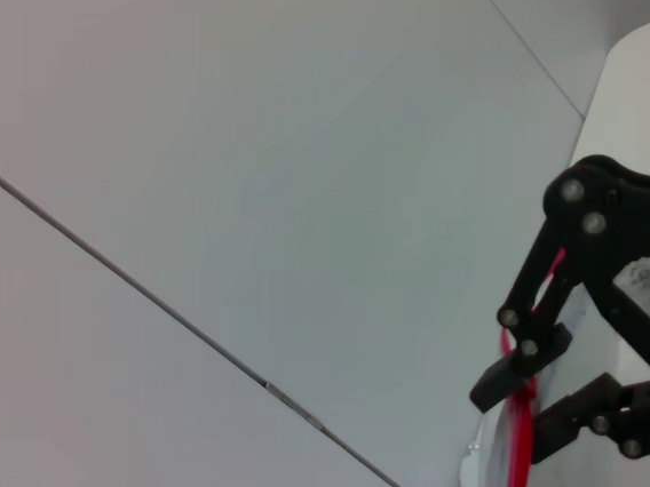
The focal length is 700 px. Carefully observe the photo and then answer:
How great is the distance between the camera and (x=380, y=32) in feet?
1.66

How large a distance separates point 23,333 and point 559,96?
500mm

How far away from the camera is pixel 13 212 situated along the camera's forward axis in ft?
1.08

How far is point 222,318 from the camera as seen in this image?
15.20 inches

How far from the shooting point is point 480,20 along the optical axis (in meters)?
0.58

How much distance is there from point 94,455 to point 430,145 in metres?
0.32

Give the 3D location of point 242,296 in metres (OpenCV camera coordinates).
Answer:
(-0.047, 0.030, 0.396)

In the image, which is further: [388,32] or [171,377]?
[388,32]

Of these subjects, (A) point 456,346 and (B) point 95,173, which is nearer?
(B) point 95,173

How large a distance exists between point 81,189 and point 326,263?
0.508 ft

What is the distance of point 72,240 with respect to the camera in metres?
0.34

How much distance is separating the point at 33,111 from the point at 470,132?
12.89 inches

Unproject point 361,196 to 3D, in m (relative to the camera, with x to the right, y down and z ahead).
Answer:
(0.024, -0.032, 0.465)

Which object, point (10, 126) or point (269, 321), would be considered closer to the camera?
point (10, 126)

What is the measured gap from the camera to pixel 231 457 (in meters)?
0.37

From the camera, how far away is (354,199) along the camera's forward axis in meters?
0.46

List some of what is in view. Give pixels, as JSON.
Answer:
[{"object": "zipper", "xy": [521, 470]}]

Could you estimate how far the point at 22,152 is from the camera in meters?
0.34
